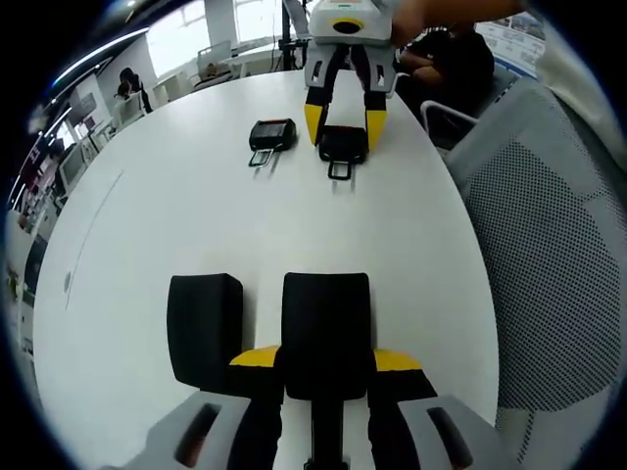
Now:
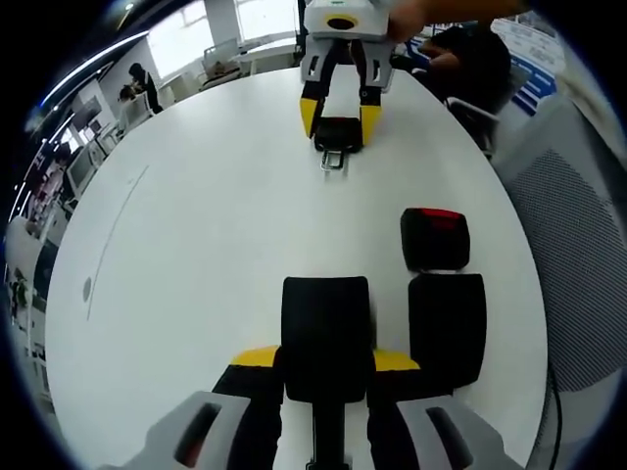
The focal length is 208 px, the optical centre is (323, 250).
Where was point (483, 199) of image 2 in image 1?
[423, 193]
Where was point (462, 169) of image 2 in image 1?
[404, 163]
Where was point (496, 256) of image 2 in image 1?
[429, 255]
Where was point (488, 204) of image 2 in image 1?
[429, 198]
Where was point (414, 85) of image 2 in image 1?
hidden
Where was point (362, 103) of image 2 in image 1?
moved
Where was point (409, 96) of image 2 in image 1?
hidden
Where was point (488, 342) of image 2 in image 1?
hidden
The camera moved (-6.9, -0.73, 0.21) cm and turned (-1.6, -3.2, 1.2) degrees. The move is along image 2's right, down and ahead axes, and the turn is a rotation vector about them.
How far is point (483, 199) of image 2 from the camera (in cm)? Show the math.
Match in image 1: (423, 193)
Lens distortion: too large to triangulate
Depth by eye ≈ 17.7 cm
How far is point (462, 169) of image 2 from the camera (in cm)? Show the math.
Match in image 1: (404, 163)
Lens distortion: too large to triangulate
Depth by eye ≈ 19.8 cm
